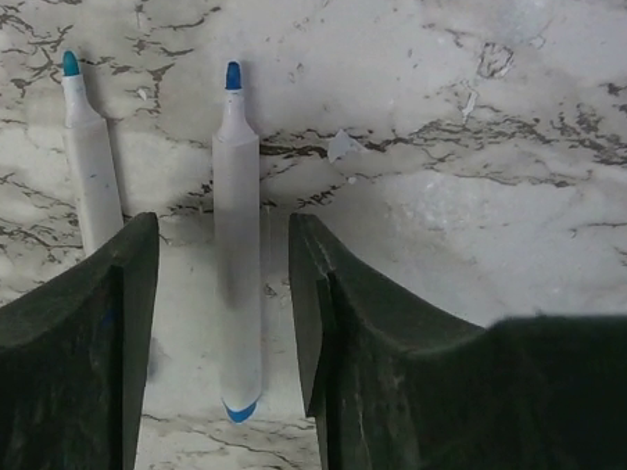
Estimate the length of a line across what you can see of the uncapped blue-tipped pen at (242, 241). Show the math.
Actual span ≈ 1.3 cm
Edge pixels: (215, 242), (260, 241)
Apparent span = √((260 - 215)² + (242 - 241)²) = 45 px
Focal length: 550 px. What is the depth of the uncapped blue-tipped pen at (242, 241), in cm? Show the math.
Depth = focal length · actual span / apparent span = 550 · 1.3 / 45 = 15.9 cm
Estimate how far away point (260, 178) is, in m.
0.15
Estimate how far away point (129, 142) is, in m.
0.16
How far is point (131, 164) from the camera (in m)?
0.16
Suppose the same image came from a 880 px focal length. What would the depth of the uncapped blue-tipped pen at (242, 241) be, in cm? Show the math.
Depth = focal length · actual span / apparent span = 880 · 1.3 / 45 = 25.4 cm
